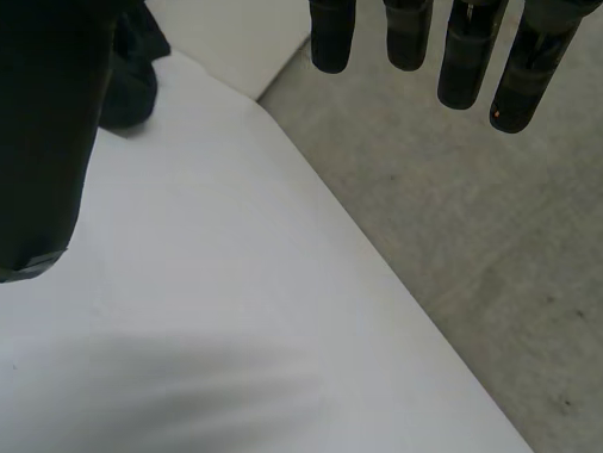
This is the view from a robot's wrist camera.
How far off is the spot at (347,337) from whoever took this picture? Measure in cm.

approximately 46.3 centimeters

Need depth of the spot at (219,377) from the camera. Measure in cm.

approximately 29.8 centimeters

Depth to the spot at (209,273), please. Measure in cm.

approximately 37.7 centimeters

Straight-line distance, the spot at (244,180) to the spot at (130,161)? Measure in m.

approximately 0.191 meters

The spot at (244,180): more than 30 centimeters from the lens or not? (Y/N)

Y

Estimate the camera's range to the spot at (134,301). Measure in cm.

approximately 29.7 centimeters

